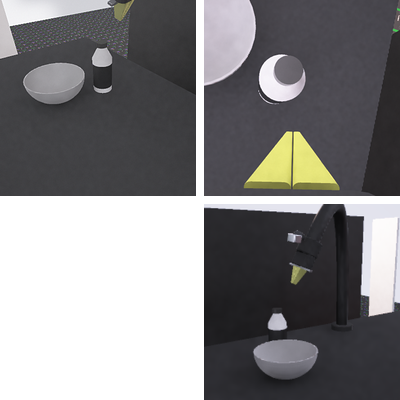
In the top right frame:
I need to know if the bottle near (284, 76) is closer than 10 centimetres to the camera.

no

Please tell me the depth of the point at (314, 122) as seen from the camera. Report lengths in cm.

36.3 centimetres

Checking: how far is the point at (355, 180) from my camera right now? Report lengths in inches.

14.7 inches

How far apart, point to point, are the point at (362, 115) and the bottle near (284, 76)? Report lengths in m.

0.233 metres

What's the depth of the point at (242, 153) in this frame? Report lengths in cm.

33.1 centimetres

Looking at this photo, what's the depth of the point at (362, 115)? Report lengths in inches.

15.2 inches

